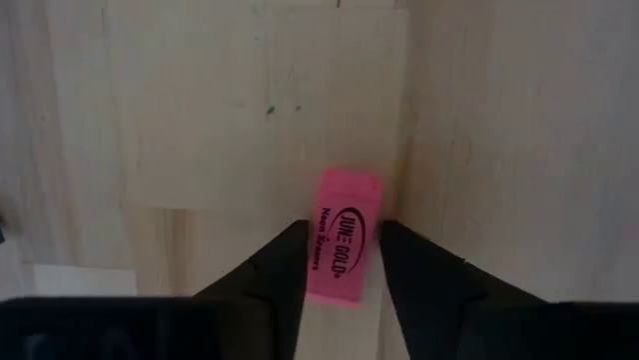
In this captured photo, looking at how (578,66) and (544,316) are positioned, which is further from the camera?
(578,66)

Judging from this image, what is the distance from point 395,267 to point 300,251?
2.8 centimetres

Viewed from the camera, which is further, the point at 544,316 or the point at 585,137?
the point at 585,137

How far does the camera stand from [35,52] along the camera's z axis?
0.101 metres

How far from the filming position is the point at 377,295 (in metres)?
0.113

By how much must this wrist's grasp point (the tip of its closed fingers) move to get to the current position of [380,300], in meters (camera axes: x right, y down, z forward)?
(0.011, 0.022, 0.003)

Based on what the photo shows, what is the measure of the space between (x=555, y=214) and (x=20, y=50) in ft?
0.578

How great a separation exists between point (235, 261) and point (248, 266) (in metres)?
0.044

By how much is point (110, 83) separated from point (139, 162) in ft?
0.085

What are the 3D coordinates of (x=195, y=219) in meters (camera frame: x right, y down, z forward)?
(-0.043, 0.013, 0.111)

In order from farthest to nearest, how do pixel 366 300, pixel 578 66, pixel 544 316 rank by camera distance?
1. pixel 366 300
2. pixel 578 66
3. pixel 544 316

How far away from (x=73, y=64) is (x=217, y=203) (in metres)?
0.062

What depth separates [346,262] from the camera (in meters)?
0.103

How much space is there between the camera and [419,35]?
9.1 cm

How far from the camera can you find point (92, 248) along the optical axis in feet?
0.383

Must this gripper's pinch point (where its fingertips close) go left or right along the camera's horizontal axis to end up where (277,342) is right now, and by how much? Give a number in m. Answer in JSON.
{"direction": "left", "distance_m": 0.019}

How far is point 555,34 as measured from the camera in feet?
0.290

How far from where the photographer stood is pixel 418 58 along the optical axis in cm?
9.3

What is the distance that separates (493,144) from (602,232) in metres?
0.046

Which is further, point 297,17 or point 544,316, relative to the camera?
point 297,17

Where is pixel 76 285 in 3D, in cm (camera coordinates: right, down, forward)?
(-9.3, 3.9, 12.1)

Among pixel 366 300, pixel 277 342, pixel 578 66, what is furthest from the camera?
pixel 366 300

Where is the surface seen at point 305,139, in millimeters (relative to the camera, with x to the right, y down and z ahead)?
(-5, -14, 101)

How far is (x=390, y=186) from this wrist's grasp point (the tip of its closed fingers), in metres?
0.023

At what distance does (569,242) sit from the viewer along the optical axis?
10.3cm

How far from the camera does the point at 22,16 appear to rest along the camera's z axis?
0.322 feet

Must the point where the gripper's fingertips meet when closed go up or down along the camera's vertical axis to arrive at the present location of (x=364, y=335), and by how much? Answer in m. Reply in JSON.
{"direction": "down", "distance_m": 0.036}
